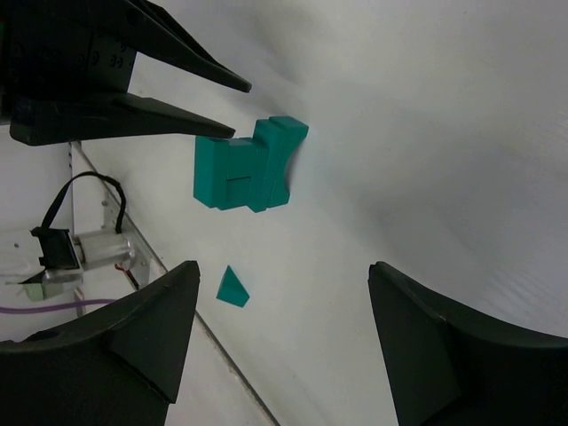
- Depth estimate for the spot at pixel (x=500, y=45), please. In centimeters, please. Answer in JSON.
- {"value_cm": 18.4}
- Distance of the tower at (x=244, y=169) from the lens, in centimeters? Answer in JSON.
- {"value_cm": 26.5}
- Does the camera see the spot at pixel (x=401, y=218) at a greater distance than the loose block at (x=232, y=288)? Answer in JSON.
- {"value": false}
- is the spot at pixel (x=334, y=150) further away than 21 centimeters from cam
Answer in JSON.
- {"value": true}
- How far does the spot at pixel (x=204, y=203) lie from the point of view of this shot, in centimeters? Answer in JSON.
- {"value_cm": 26.0}
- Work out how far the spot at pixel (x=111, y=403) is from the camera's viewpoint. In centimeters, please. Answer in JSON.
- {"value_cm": 7.5}
